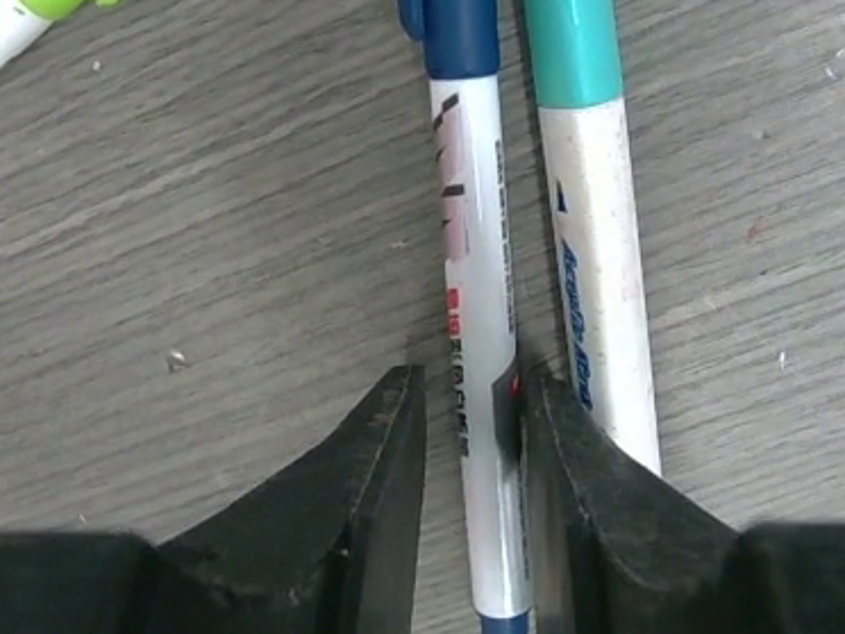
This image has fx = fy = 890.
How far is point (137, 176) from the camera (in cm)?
14.4
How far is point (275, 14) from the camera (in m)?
0.135
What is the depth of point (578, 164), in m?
0.131
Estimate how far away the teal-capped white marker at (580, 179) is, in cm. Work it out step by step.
Physical span ≈ 1.2 cm
Opposite edges: (551, 183), (633, 173)
Span in the image = √((633 − 551)² + (183 − 173)²) = 83 px
Depth = focal length × physical span ÷ span in the image = 890 × 1.2 ÷ 83 = 12.9 cm
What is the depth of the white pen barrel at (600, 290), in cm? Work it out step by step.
Physical span ≈ 1.2 cm
Opposite edges: (561, 295), (640, 287)
Span in the image = √((640 − 561)² + (295 − 287)²) = 79 px
Depth = focal length × physical span ÷ span in the image = 890 × 1.2 ÷ 79 = 13.5 cm
